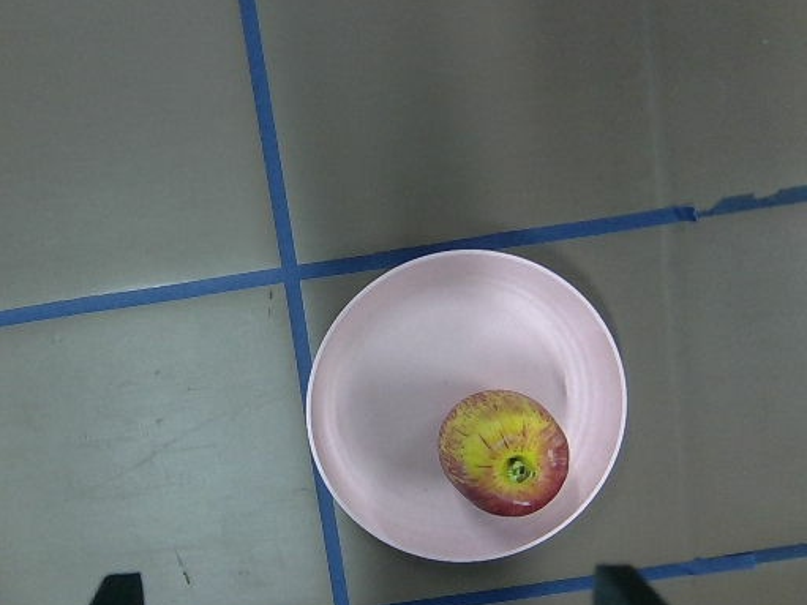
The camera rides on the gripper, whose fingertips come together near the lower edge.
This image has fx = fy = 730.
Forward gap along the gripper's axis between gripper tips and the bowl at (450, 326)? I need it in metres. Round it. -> around 0.31 m
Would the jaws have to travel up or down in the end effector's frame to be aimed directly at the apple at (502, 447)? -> down
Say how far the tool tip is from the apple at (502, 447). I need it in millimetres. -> around 269 mm
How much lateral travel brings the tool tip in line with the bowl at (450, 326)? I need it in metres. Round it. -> right 0.08 m
